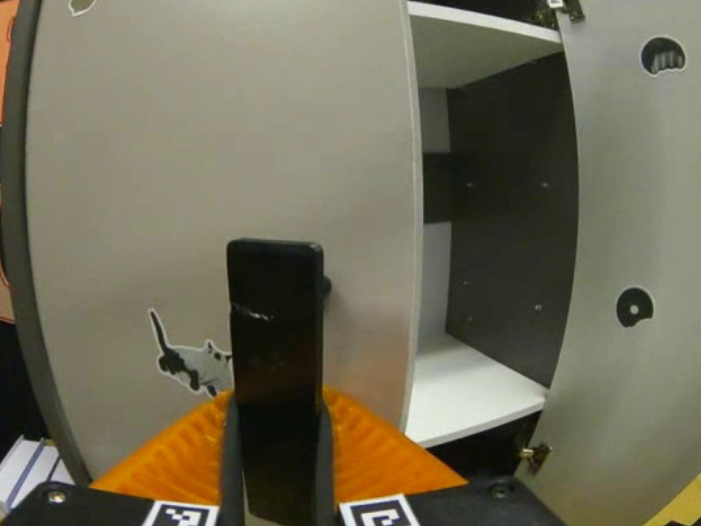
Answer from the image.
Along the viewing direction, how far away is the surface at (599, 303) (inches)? 14.7in.
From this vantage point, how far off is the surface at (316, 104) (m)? 0.168m.
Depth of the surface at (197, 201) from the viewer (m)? 0.186m.
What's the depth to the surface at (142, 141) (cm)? 18.7cm.
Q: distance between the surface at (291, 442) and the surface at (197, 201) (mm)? 129mm.
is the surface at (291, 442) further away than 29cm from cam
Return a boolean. False
